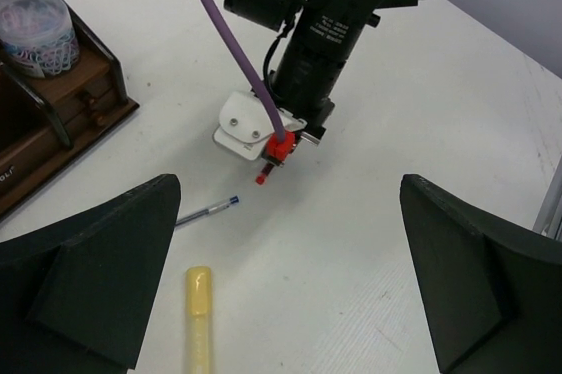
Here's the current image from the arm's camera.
Of the two upright gridlines in a rule-of-thirds overlay, which one, left or right, is closer to the wooden tray at pixel x=41, y=124?

left

Poking the wooden tray at pixel x=41, y=124 so it moves toward the image's vertical centre line: left or right side?

left

